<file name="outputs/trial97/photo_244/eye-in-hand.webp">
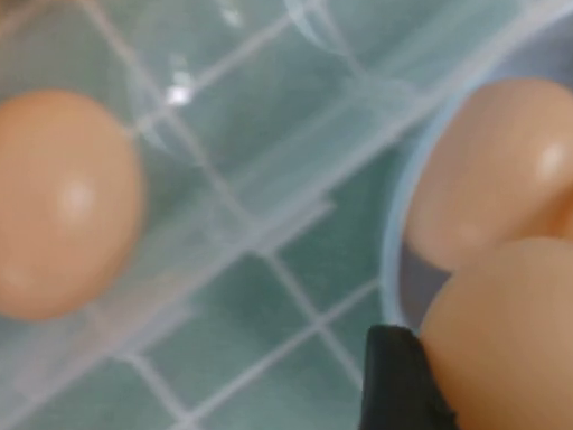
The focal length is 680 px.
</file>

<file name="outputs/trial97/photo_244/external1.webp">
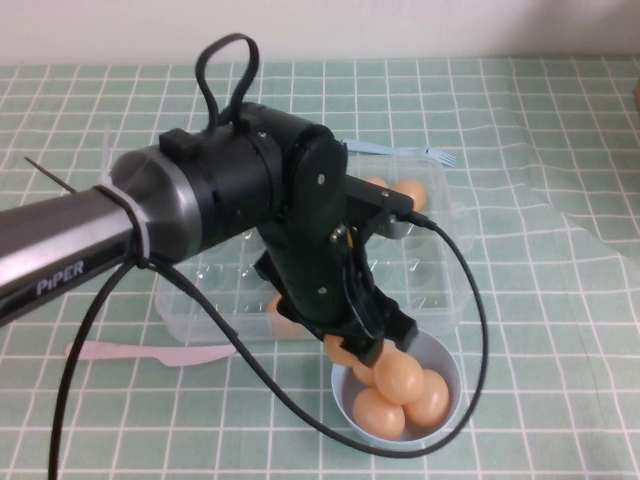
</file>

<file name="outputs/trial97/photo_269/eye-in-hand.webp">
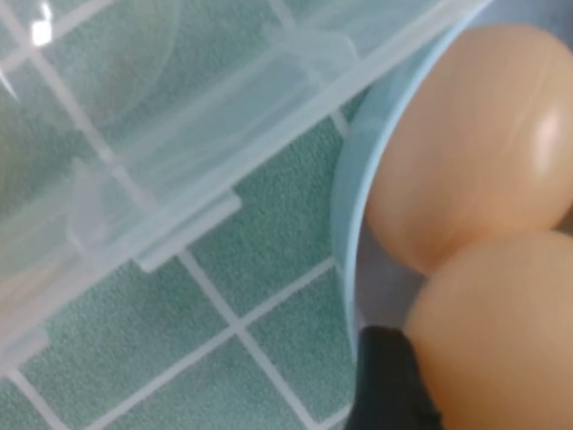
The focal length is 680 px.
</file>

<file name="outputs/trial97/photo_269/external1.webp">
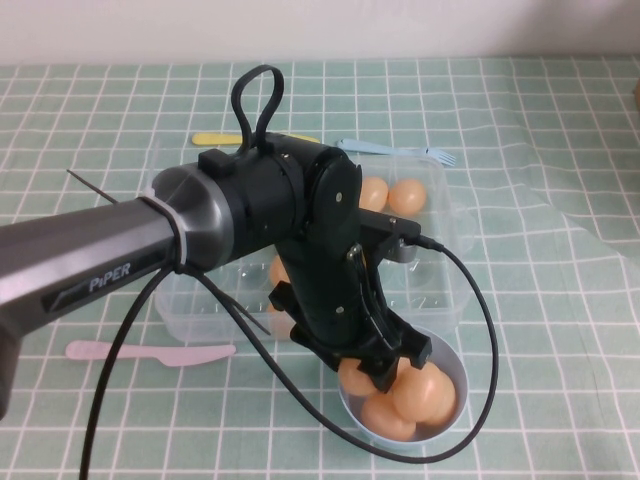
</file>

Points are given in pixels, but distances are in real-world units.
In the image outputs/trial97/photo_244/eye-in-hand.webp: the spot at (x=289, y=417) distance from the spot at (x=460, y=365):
102 mm.
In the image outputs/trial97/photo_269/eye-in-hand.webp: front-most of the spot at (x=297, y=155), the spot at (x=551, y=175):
The spot at (x=551, y=175).
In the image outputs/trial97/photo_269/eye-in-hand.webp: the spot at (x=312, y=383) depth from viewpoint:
168 mm.
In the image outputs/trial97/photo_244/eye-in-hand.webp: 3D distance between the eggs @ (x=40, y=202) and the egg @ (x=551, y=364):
100 mm.
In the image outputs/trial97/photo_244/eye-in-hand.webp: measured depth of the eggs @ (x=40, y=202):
139 mm.
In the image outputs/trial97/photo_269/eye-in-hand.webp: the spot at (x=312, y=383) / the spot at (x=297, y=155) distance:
57 mm.
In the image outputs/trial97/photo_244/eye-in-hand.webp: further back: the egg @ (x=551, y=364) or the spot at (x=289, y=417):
The spot at (x=289, y=417).
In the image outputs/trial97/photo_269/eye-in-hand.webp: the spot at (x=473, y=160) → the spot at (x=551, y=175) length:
14 mm.
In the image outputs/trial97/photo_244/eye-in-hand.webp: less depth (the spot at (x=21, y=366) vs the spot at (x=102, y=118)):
The spot at (x=102, y=118).
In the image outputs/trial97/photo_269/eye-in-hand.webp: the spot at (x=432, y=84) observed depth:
117 mm.
